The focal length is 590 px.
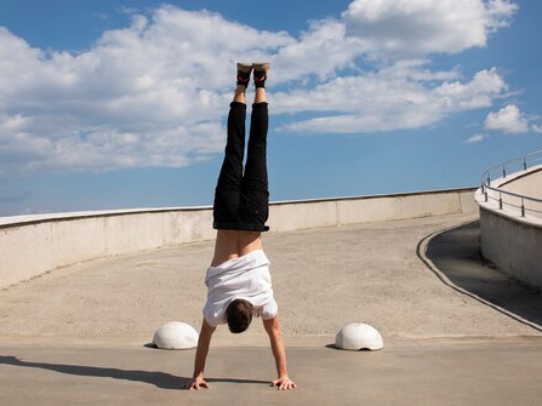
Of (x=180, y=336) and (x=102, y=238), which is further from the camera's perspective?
(x=102, y=238)

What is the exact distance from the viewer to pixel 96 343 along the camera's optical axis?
25.8ft

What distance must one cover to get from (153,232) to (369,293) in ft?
32.9

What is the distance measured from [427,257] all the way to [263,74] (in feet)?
36.0

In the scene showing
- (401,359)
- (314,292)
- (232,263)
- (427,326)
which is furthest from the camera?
(314,292)

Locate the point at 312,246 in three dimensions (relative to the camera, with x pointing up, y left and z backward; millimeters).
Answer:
(-1336, -1261, -18187)

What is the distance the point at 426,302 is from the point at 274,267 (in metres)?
4.64

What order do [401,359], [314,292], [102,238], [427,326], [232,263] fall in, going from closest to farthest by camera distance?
[232,263] < [401,359] < [427,326] < [314,292] < [102,238]

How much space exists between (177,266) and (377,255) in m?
5.29

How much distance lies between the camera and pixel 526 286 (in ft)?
39.4

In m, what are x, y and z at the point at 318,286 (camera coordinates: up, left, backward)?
(-1.70, -0.96, -12.10)

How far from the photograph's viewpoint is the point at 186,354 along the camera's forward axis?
714 cm

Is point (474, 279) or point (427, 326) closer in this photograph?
point (427, 326)

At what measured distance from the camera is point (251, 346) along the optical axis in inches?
301

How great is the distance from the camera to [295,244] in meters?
19.1

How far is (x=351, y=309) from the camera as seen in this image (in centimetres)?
1016

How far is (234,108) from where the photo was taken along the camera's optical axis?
5500 mm

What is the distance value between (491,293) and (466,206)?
21024 mm

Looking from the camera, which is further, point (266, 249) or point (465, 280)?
point (266, 249)

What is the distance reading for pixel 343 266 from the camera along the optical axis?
14.4m

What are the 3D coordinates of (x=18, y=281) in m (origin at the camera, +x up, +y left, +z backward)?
(-1.67, 5.34, -12.54)

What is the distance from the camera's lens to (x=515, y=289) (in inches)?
468

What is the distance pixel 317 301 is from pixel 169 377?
5.29 metres
